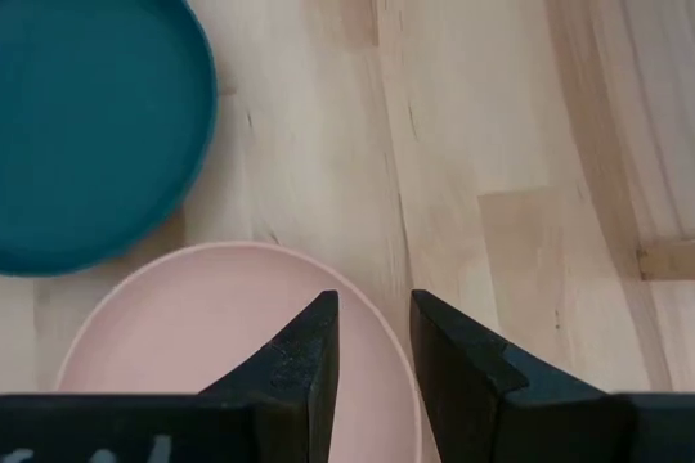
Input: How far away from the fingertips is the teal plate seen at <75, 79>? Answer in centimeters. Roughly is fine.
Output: Roughly 26 cm.
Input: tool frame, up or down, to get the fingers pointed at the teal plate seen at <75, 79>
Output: Up.
